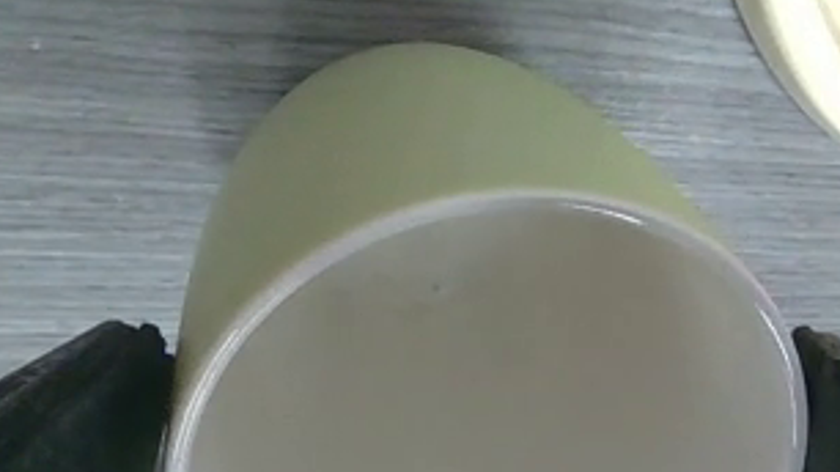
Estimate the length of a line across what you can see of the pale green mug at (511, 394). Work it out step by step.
True span ≈ 7.8 cm
Endpoints: (175, 361), (809, 425)
Apparent span = sqrt((809 - 175)^2 + (425 - 361)^2) = 637 px
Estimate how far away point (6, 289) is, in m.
0.216
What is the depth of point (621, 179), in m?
0.127
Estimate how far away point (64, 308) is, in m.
0.220
